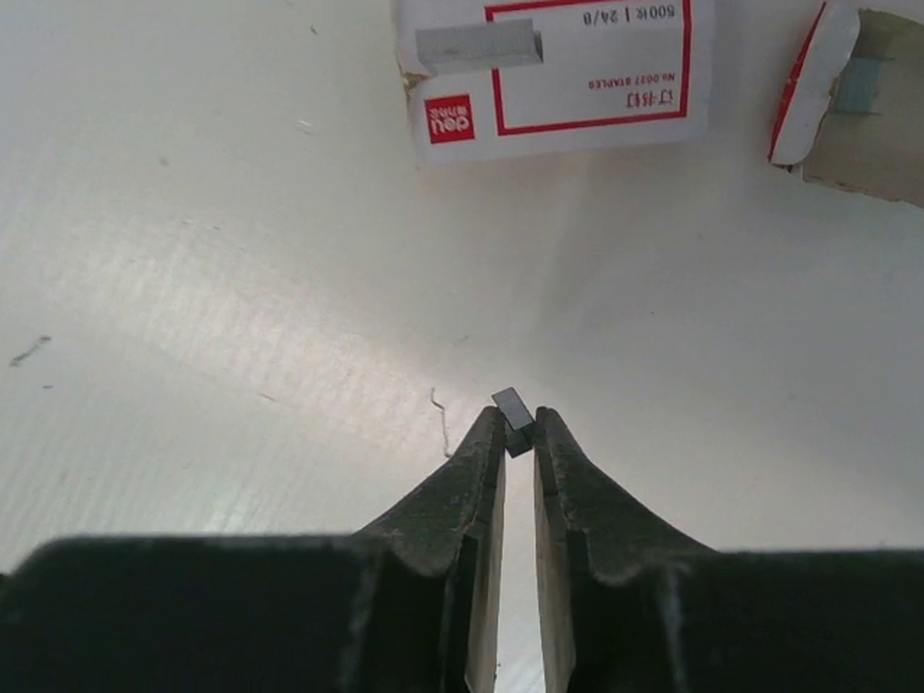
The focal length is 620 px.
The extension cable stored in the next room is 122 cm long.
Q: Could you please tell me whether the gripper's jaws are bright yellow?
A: No, they're dark.
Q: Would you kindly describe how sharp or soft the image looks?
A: Slightly soft and grainy
Q: How far does the hand need to go straight ahead to be even with the staples at x=555, y=74 (centimetres)?
A: 4.7 cm
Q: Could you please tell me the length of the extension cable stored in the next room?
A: The extension cable is 122 cm long.
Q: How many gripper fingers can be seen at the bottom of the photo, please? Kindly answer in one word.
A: Two
